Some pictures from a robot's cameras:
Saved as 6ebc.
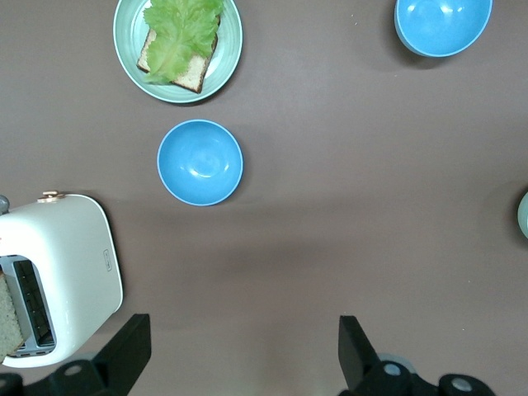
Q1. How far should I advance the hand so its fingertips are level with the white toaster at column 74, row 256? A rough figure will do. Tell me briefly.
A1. About 12 inches.

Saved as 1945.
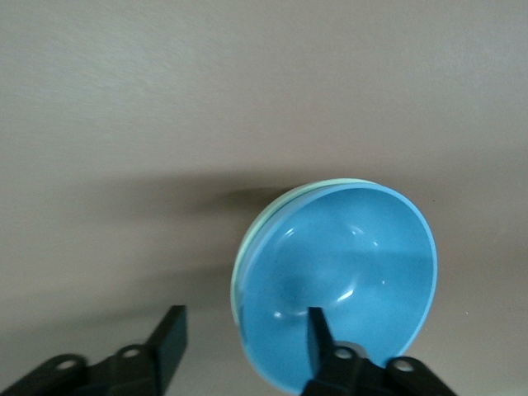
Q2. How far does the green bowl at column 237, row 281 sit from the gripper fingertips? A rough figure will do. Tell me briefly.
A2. Close to 1 inch.

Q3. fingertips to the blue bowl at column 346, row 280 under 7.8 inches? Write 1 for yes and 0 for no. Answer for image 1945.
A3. 1

